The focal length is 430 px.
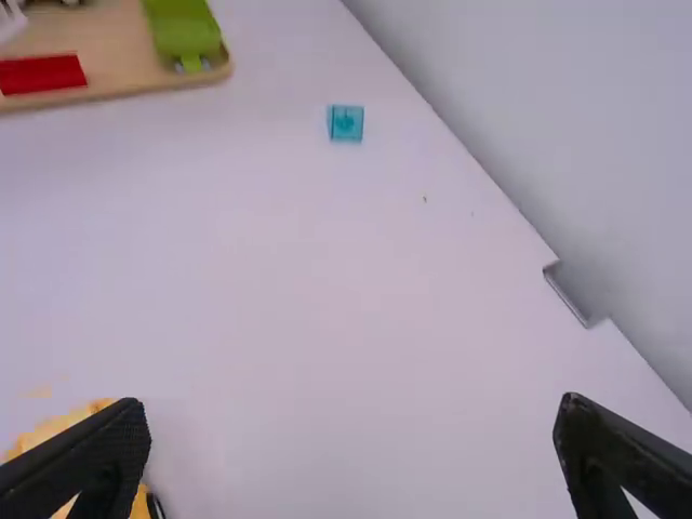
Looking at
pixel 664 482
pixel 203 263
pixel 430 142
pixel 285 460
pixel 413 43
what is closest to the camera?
pixel 664 482

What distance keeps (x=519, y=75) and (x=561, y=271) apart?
194 mm

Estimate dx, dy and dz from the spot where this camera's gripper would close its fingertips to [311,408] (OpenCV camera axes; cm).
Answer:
(-2.4, 6.1, 18.7)

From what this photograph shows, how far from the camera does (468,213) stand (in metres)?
0.409

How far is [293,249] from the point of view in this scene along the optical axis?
34.6 centimetres

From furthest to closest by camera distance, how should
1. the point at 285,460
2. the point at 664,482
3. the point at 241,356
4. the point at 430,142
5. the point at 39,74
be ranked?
1. the point at 430,142
2. the point at 39,74
3. the point at 241,356
4. the point at 285,460
5. the point at 664,482

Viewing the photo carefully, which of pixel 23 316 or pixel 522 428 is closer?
pixel 23 316

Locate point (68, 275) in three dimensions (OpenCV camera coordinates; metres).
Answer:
(-0.197, 0.007, 0.296)

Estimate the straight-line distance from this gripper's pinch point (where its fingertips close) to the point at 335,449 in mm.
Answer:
195

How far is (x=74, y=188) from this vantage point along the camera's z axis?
33.4 cm

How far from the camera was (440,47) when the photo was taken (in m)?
0.481

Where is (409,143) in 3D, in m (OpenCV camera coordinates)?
(0.065, -0.128, 0.446)

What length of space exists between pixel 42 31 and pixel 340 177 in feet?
1.091

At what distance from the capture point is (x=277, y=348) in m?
0.299

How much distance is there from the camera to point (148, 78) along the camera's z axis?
1.357 ft

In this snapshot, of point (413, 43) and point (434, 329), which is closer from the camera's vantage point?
point (434, 329)

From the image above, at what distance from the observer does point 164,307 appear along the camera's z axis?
0.298 m

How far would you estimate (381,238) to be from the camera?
0.370 meters

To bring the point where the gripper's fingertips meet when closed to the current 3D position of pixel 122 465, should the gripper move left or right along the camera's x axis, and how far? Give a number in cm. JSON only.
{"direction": "left", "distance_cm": 4.7}

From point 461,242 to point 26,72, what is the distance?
0.404 metres

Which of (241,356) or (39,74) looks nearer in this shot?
(241,356)

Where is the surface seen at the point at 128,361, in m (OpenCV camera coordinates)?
(-0.142, 0.063, 0.274)

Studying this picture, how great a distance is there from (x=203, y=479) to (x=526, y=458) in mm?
214

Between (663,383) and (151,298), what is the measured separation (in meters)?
0.418

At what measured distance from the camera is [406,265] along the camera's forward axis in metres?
0.361

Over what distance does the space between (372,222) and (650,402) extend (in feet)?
0.889

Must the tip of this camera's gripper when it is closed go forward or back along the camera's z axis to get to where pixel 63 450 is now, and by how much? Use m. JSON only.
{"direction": "back", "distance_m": 0.025}
